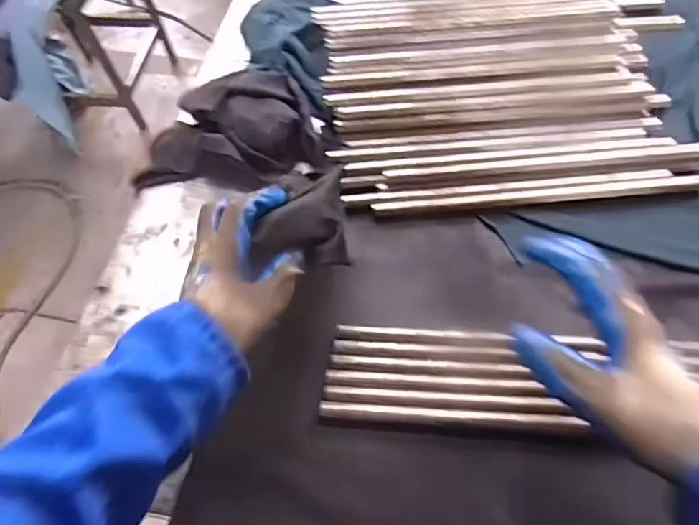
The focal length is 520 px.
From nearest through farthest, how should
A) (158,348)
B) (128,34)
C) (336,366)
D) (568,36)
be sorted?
(158,348) → (336,366) → (568,36) → (128,34)

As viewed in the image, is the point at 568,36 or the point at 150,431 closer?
the point at 150,431

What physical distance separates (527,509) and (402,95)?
44.1 centimetres

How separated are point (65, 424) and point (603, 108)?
593 mm

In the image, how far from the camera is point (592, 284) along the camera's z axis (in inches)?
13.10

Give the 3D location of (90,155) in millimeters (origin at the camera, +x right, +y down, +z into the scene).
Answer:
(-791, -330, 1589)

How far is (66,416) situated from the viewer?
327mm

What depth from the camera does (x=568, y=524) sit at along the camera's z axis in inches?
15.45

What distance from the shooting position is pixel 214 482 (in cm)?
43.5

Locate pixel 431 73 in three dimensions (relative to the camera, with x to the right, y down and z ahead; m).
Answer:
(0.099, -0.227, 0.609)

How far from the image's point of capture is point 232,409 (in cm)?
46.3

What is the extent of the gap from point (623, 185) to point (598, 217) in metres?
0.045

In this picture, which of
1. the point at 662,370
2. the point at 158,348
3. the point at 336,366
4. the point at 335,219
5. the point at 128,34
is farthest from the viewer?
the point at 128,34

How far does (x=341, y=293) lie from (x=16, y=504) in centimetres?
29.2

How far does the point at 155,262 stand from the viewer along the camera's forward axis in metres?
0.557

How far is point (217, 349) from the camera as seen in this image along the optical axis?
35.0 centimetres

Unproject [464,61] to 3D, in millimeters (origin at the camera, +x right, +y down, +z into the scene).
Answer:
(139, -242, 608)

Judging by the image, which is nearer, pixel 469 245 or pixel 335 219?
pixel 335 219

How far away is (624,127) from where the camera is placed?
1.825ft

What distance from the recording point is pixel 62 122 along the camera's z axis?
158.1cm

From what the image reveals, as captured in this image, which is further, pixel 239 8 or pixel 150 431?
pixel 239 8

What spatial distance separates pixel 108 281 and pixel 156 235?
6.7cm
